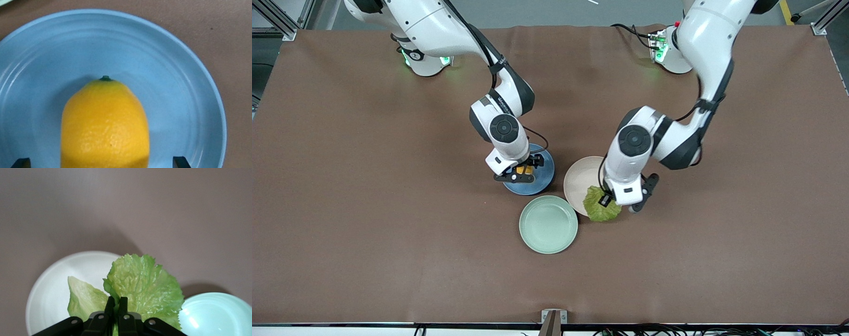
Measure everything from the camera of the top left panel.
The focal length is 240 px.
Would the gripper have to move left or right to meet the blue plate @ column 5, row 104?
Left, I think.
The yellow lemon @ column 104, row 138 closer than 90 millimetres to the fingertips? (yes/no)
Yes.
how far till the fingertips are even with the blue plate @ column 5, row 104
23 millimetres ahead.
